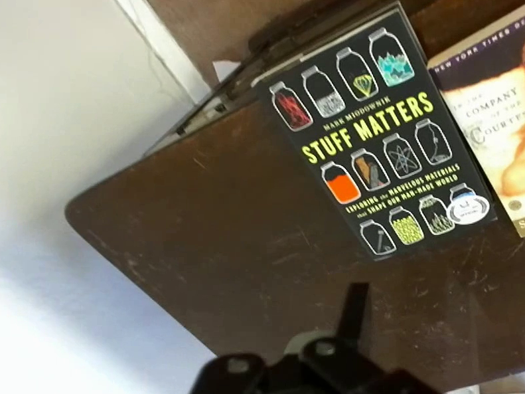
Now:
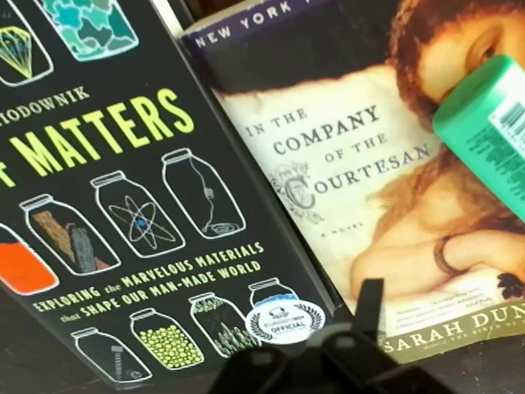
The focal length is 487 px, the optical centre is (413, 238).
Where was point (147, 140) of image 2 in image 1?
[411, 117]
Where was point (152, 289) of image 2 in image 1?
[402, 195]
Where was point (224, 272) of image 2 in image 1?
[438, 182]
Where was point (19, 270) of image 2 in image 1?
[343, 189]
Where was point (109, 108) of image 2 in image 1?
[397, 104]
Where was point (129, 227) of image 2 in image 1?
[396, 162]
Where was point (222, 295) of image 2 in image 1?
[436, 196]
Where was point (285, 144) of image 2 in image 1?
[472, 111]
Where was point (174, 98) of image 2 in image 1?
[425, 96]
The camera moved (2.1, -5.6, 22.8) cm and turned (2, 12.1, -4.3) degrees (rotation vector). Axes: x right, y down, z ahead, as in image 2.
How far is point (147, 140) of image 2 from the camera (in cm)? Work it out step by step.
Same point in image 1: (411, 117)
Lens distortion: small
With the camera's turn undone = (411, 117) rotated by (-2, -12.1, 4.3) degrees = (316, 129)
Parallax in x = 316 - 147 = 169 px
Pixels from centre = 316 - 413 = -97 px
Depth = (focal length · move right - pixels from centre · move ahead) / parallax = (487 · 2.1 - (-97) · 22.8) / 169 = (1022.7 - (-2211.6)) / 169 = 3234.3 / 169 = 19.1 cm
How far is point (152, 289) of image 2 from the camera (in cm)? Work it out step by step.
Same point in image 1: (402, 195)
Lens distortion: small
With the camera's turn undone = (402, 195) rotated by (-2, -12.1, 4.3) degrees = (300, 207)
Parallax in x = 300 - 152 = 148 px
Pixels from centre = 300 - 413 = -113 px
Depth = (focal length · move right - pixels from centre · move ahead) / parallax = (487 · 2.1 - (-113) · 22.8) / 148 = (1022.7 - (-2576.4)) / 148 = 3599.1 / 148 = 24.3 cm
